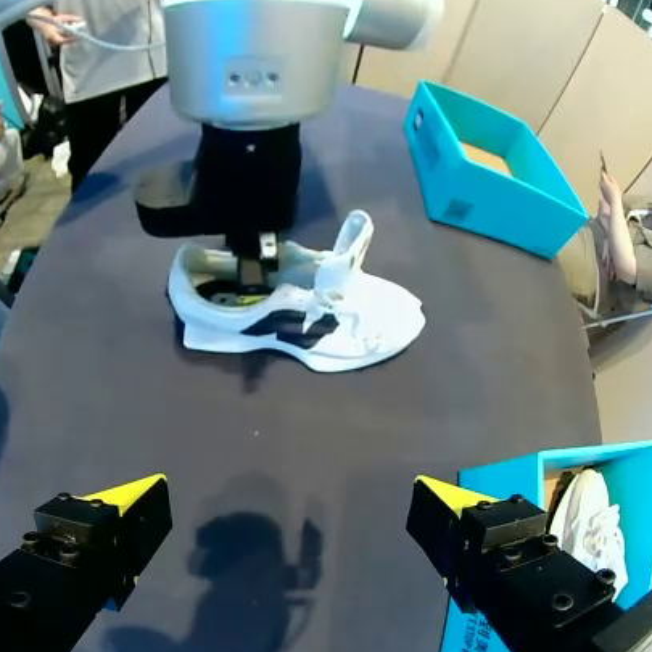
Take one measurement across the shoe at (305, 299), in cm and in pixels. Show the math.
Actual size ≈ 23.6 cm
Edge pixels: (184, 324), (390, 283)
Size in pixels = √((390 − 184)² + (324 − 283)²) = 210 px
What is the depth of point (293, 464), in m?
0.350
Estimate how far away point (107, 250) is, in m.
0.434
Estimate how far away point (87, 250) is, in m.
0.432
